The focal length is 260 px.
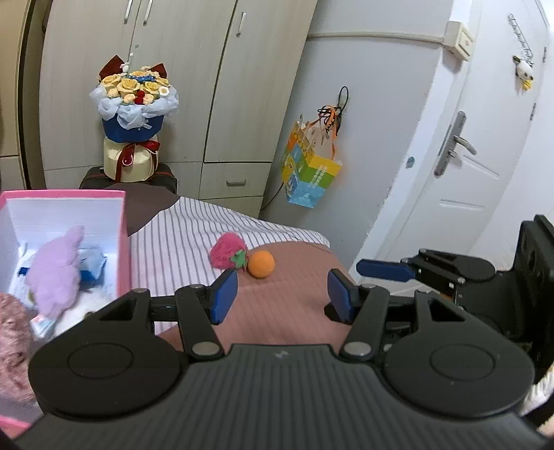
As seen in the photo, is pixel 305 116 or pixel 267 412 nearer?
pixel 267 412

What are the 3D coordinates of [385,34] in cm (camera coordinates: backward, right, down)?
(-61.9, 33.4, -56.4)

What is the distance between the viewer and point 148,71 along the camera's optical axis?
23.73 inches

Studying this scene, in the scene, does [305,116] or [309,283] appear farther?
[305,116]

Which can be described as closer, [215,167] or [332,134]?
[332,134]

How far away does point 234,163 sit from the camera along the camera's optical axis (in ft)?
3.78

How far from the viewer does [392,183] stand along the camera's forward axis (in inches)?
26.26

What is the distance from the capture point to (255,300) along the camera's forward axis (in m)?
0.35

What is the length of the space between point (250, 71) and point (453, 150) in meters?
0.81

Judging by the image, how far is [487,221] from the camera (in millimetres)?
1107

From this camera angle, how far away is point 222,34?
780mm

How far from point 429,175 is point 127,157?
93.1 cm

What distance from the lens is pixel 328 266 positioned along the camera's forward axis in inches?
18.49

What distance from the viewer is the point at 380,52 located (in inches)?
25.96

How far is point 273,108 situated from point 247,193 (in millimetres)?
444

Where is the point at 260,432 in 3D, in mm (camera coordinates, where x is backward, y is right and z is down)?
(-35, -4, 40)

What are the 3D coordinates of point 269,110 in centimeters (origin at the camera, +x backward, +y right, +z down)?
(-107.8, -4.5, -45.1)

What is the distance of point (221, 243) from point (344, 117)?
2.198ft

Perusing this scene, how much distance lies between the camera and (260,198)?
135.1 centimetres

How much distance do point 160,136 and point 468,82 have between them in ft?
3.58

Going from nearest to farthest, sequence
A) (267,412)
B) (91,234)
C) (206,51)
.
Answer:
(267,412) < (91,234) < (206,51)

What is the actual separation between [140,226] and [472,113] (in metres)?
0.96

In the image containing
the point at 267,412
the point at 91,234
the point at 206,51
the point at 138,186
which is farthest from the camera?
the point at 206,51
